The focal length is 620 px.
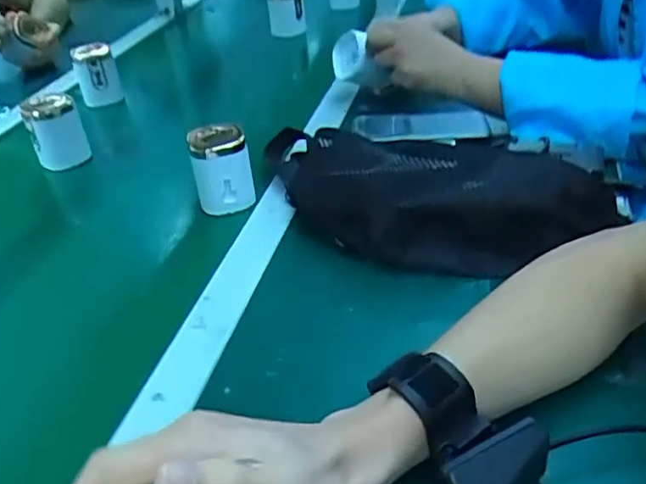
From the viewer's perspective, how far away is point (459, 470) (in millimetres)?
304

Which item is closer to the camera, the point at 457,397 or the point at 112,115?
the point at 457,397

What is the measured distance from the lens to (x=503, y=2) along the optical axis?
31.54 inches

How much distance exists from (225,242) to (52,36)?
577mm

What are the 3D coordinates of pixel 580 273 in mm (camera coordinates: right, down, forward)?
(155, 19, 375)

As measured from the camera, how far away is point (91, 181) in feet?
2.44

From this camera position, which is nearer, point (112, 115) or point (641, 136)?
point (641, 136)

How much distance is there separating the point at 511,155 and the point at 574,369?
18.2 cm

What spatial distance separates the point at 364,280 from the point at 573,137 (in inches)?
10.14

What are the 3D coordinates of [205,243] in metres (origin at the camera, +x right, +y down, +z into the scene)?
(-0.126, 0.002, 0.664)

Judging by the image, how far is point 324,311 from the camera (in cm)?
46.8

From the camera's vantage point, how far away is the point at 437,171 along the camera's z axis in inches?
20.86

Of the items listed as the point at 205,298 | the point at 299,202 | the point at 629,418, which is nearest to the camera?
the point at 629,418

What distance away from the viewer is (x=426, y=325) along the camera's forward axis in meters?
0.46

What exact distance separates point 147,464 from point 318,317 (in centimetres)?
21.9

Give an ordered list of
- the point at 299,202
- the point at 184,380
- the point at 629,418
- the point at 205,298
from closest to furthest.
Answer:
the point at 629,418, the point at 184,380, the point at 205,298, the point at 299,202

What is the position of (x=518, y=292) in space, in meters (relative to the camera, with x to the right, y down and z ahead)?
(0.119, 0.030, 0.378)

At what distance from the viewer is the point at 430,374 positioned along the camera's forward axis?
0.33 m

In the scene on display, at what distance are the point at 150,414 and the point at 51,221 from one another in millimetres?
464

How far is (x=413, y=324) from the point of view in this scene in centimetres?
46.3

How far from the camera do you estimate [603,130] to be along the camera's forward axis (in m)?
0.58

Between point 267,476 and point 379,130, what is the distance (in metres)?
0.40
